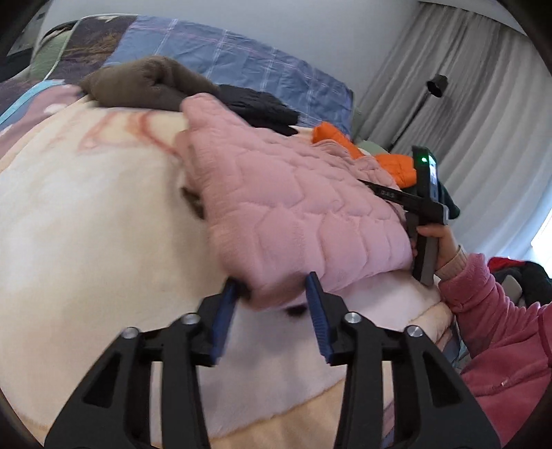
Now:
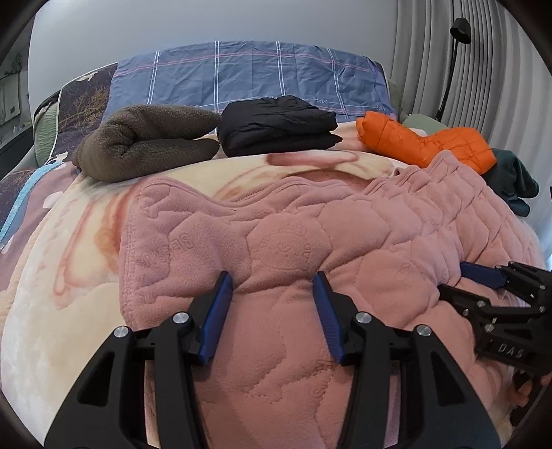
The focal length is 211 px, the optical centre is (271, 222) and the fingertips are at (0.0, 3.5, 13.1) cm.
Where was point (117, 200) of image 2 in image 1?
[138, 114]
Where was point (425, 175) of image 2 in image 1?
[352, 161]
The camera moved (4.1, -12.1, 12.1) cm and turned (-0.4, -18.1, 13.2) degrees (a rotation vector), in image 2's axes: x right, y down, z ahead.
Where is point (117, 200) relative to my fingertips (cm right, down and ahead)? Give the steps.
Same point in image 1: (138, 114)
Lens distortion: too large to triangulate
Depth by eye ≈ 24.5 cm
Right of the camera ≈ -22.4 cm
Down from the camera ≈ -3.2 cm
Offset = (right, down, depth) − fingertips = (-22.4, -3.2, 24.5) − (0.0, 3.5, 13.1) = (-22.4, -6.7, 11.4) cm
Between the fingers? no
